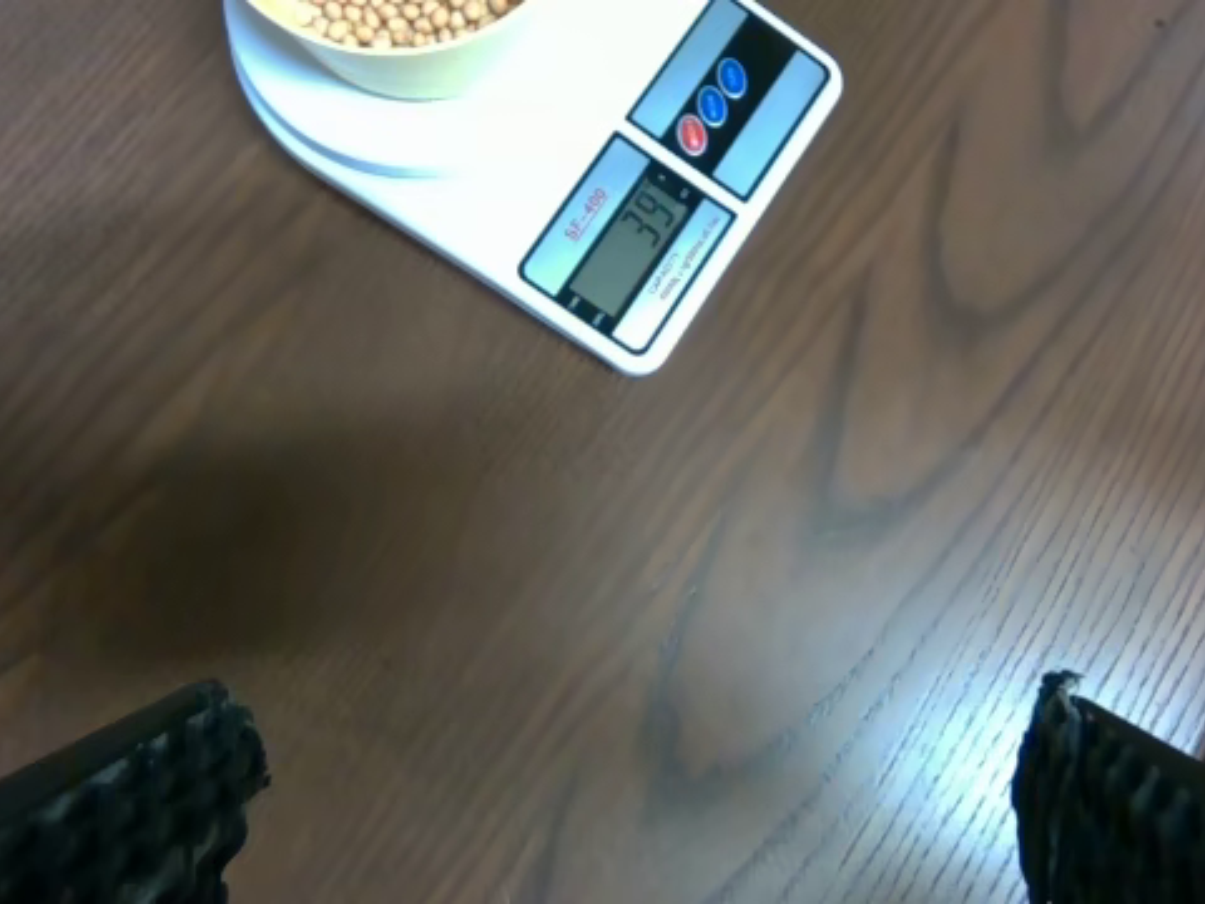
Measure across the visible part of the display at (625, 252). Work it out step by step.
True span ≈ 5.2 cm
Edge pixels: (589, 303), (668, 193)
Span in the image = √((668 − 589)² + (303 − 193)²) = 135 px
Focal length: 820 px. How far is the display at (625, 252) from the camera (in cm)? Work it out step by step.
Distance = focal length × true span / span in the image = 820 × 5.2 / 135 = 31.6 cm
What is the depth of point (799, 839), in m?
0.286
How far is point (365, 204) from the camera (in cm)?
30.3
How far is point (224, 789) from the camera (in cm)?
9.3
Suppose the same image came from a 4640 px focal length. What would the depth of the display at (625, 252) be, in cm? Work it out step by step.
Distance = focal length × true span / span in the image = 4640 × 5.2 / 135 = 178.7 cm
